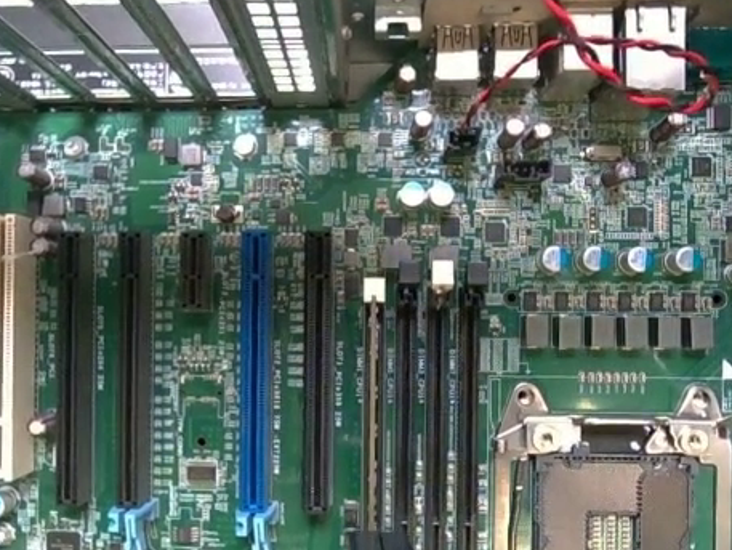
The surface at column 199, row 420 lies at roughly 0.207 metres from the camera.
The surface at column 657, row 204 lies at roughly 0.213 metres from the camera.
The surface at column 260, row 477 lies at roughly 0.195 metres from the camera.
The surface at column 13, row 249 lies at roughly 0.195 metres from the camera.
The surface at column 617, row 549 lies at roughly 0.204 metres from the camera.
The surface at column 428, row 324 lies at roughly 0.205 metres from the camera.
The surface at column 13, row 249 and the surface at column 617, row 549 are 0.218 metres apart.
